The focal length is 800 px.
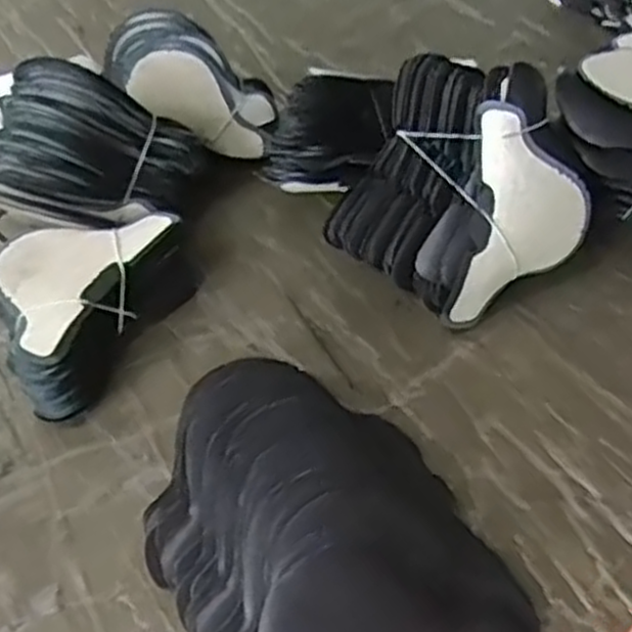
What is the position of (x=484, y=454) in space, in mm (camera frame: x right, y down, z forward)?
(93, 77, 440)

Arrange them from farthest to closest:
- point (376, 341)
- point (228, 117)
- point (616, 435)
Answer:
point (228, 117) > point (376, 341) > point (616, 435)

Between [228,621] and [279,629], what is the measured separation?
0.03m

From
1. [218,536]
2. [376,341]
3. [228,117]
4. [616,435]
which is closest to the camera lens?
[218,536]

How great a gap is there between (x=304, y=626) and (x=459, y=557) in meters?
0.08

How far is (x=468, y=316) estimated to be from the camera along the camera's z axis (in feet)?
1.61

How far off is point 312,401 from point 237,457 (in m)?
0.05

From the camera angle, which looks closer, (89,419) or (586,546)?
(586,546)

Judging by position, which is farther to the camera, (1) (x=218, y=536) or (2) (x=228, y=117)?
(2) (x=228, y=117)

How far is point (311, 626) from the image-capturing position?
13.73 inches

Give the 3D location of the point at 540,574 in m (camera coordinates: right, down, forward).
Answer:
(0.111, 0.127, 0.390)

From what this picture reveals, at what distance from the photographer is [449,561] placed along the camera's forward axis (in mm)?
366

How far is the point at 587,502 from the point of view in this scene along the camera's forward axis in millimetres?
413

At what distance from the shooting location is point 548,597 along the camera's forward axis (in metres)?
0.38

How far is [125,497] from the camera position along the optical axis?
436mm

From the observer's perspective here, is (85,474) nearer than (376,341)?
Yes

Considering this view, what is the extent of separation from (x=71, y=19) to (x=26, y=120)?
1.092 feet

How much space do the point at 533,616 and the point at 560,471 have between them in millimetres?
86

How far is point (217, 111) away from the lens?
1.932 feet

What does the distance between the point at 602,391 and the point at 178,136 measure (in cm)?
32.9

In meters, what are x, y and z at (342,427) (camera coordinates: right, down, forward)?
(0.013, 0.057, 0.402)

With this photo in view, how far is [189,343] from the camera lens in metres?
0.51

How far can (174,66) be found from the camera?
0.57m
